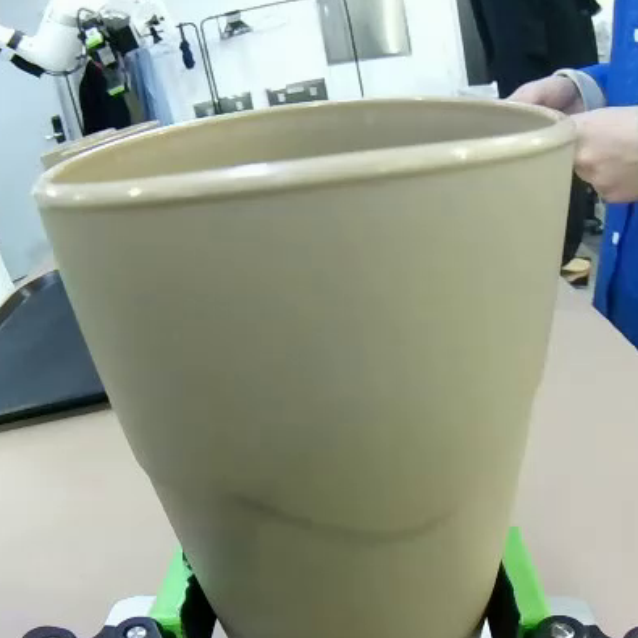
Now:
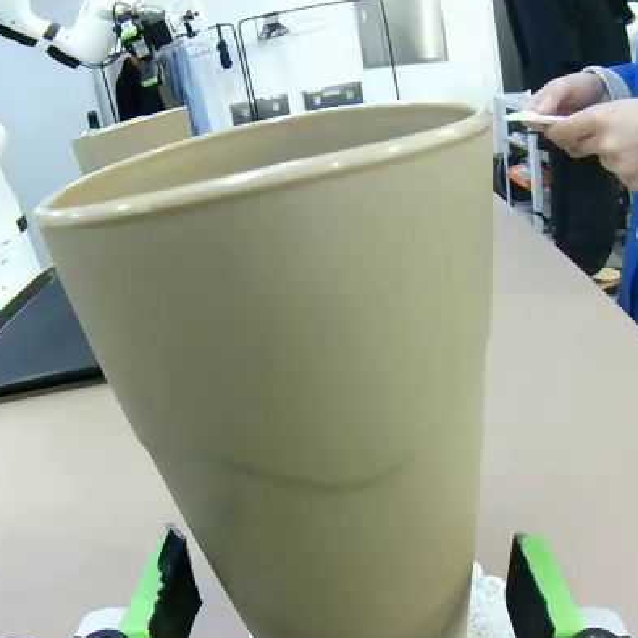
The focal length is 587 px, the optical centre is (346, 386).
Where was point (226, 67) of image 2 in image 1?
[189, 66]
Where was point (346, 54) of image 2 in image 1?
[309, 50]
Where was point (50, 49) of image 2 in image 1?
[14, 58]
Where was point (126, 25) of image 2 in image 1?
[91, 32]
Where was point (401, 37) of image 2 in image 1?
[364, 32]
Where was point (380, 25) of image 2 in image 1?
[342, 20]
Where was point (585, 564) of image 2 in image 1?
[581, 598]
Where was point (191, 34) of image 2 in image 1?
[157, 39]
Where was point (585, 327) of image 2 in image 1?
[568, 345]
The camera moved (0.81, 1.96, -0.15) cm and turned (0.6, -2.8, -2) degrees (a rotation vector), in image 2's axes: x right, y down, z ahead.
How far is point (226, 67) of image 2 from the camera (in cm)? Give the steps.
Same point in image 1: (189, 66)
Lens distortion: too large to triangulate
Estimated depth: about 349.2 cm
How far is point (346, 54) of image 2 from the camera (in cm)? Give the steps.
Same point in image 1: (309, 50)
Lens distortion: too large to triangulate
Estimated depth: about 362.4 cm
